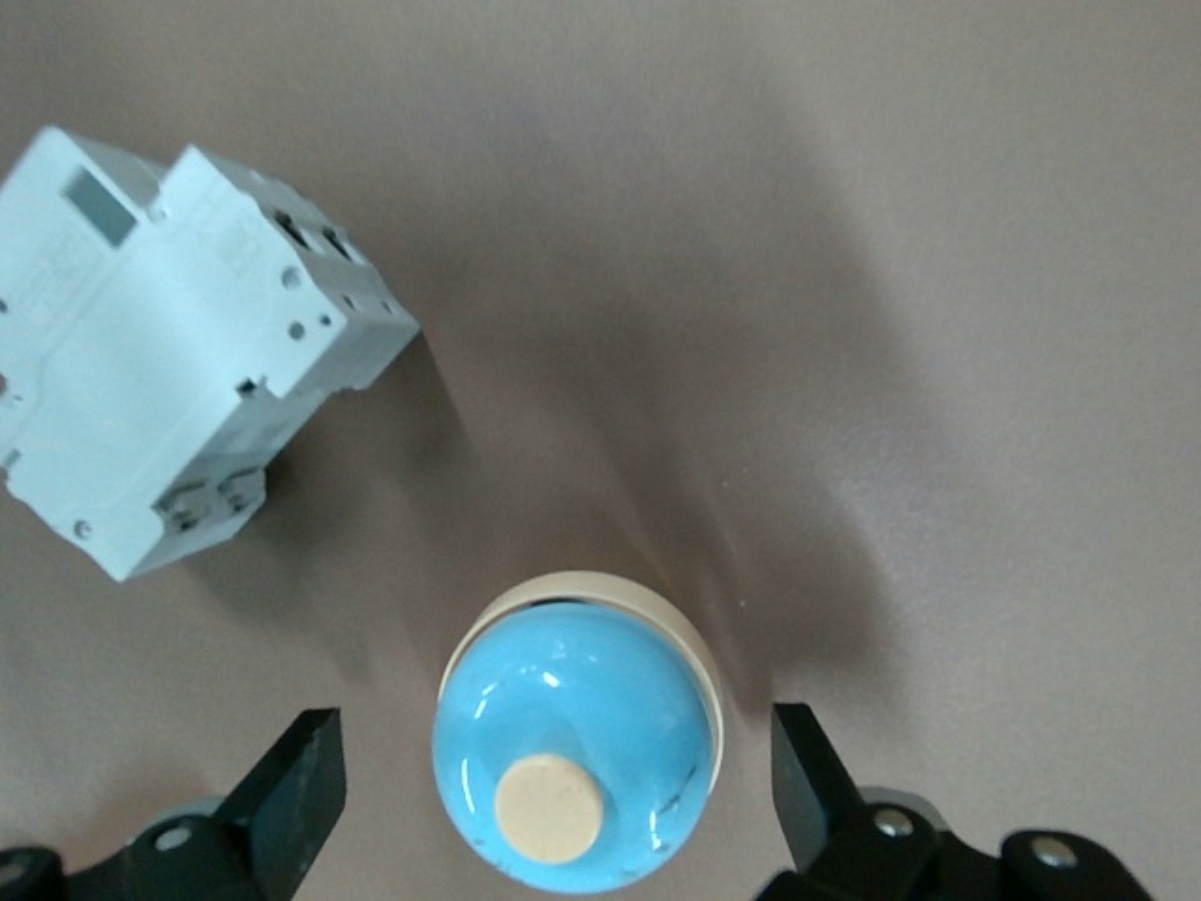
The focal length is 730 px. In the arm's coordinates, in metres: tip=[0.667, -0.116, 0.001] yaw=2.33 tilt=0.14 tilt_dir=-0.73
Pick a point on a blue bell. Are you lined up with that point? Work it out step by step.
Blue bell: pixel (573, 742)
Spot straight below the gripper: (556, 717)
Gap right in the picture ≈ 0.010 m
Gap up in the picture ≈ 0.012 m (measured in the arm's xy plane; from this camera angle, the point appears below the landing spot)
Picture right, in the arm's axes = (cos(yaw), sin(yaw)) = (cos(2.33), sin(2.33)) = (-0.688, 0.725)
Picture up, in the arm's axes = (-sin(yaw), cos(yaw)) = (-0.725, -0.688)
Move = gap right × picture right + gap up × picture up = 0.010 × (-0.688, 0.725) + 0.012 × (-0.725, -0.688) = (-0.016, -0.001) m
Target = tip + move = (0.667, -0.116) + (-0.016, -0.001) = (0.651, -0.117) m
Length of the move = √((-0.016)² + (-0.001)²) = 0.016 m
Lined up (within 0.02 m)? 0.016 < 0.02, so yes
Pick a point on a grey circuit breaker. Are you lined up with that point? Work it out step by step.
Grey circuit breaker: pixel (171, 355)
Spot straight below the gripper: (556, 717)
Gap right in the picture ≈ -0.065 m
Gap up in the picture ≈ 0.082 m
Picture right, in the arm's axes = (cos(yaw), sin(yaw)) = (cos(2.33), sin(2.33)) = (-0.688, 0.725)
Picture up, in the arm's axes = (-sin(yaw), cos(yaw)) = (-0.725, -0.688)
Move = gap right × picture right + gap up × picture up = -0.065 × (-0.688, 0.725) + 0.082 × (-0.725, -0.688) = (-0.015, -0.104) m
Target = tip + move = (0.667, -0.116) + (-0.015, -0.104) = (0.652, -0.220) m
Length of the move = √((-0.015)² + (-0.104)²) = 0.105 m
Lined up (within 0.02 m)? 0.105 ≥ 0.02, so no
